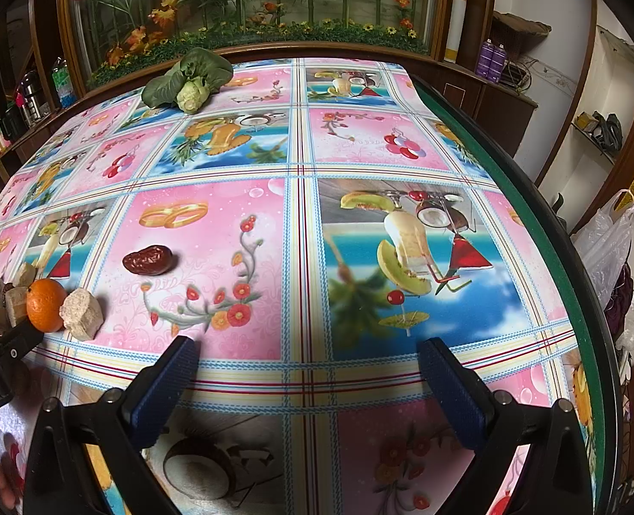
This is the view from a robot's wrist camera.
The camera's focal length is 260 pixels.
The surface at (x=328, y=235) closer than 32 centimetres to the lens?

yes

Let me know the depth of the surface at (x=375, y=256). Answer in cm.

14.3 centimetres

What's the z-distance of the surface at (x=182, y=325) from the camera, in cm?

11.3 centimetres

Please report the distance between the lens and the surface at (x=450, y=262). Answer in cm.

14.3 centimetres

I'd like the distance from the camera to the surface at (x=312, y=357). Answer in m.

0.108 metres

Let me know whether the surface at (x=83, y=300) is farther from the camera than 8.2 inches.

no

